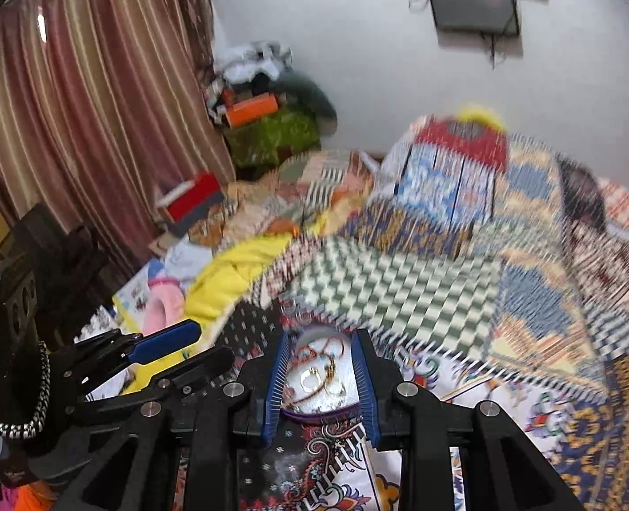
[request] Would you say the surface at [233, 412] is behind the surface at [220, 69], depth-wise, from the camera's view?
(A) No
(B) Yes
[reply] A
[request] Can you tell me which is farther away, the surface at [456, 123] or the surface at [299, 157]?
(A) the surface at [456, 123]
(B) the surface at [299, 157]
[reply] B
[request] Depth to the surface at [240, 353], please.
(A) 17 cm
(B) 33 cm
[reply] B
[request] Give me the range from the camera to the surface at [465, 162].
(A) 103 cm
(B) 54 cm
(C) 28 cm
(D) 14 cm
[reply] B
